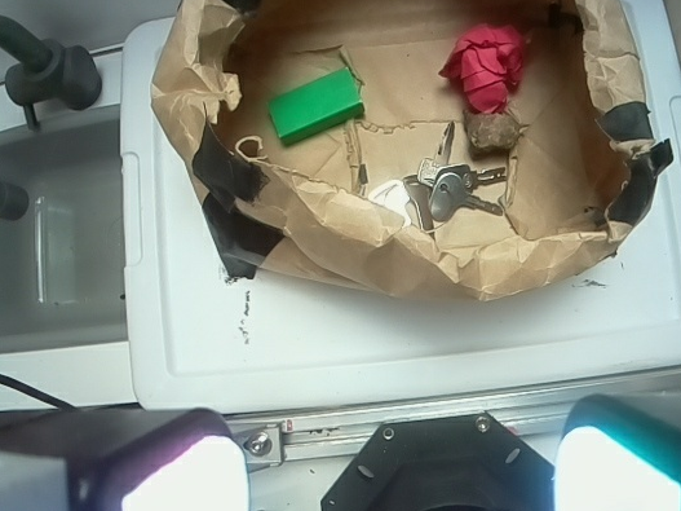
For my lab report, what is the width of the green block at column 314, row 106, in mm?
33 mm
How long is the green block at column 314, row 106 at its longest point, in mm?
61 mm
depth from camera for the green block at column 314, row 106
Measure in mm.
288 mm
